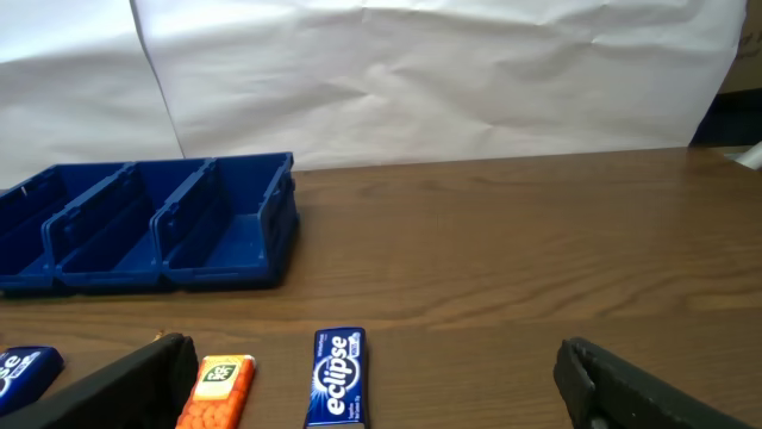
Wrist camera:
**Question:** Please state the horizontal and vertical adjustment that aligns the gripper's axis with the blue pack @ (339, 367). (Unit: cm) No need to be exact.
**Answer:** It's 3 cm to the left and 14 cm down in the gripper's frame.

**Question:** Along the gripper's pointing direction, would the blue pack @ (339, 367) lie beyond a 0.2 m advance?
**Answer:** no

